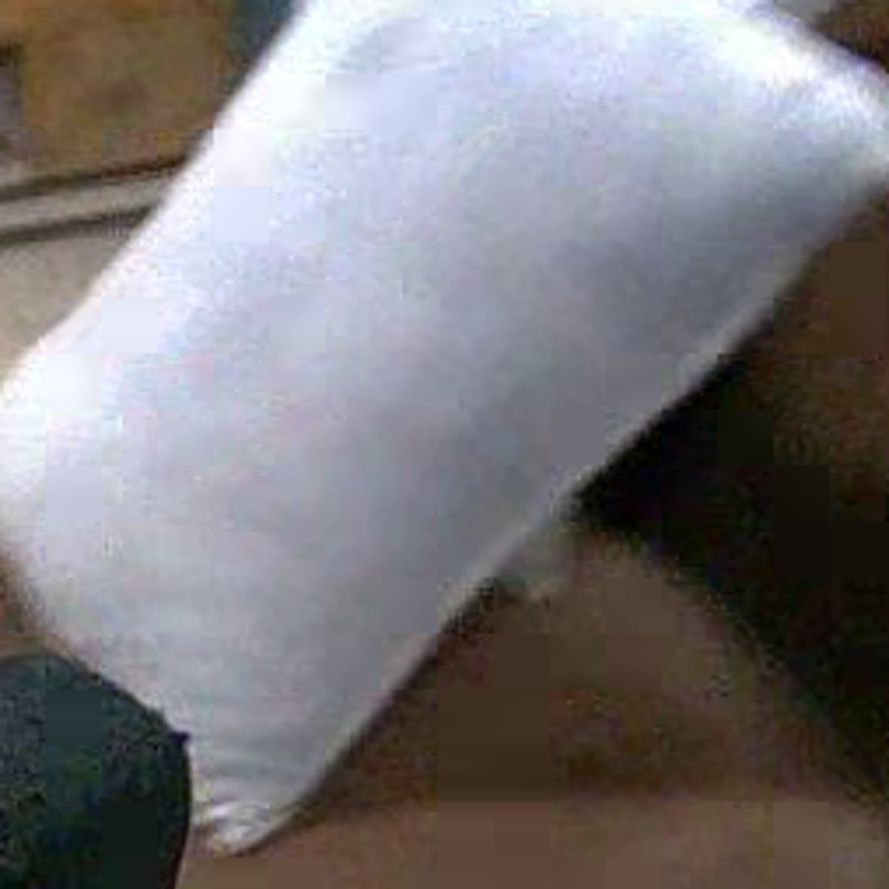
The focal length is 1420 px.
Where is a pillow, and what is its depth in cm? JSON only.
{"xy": [516, 180], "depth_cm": 53.4}
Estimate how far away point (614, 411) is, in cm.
56.9
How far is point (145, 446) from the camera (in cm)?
59.0
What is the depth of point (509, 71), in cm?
53.8
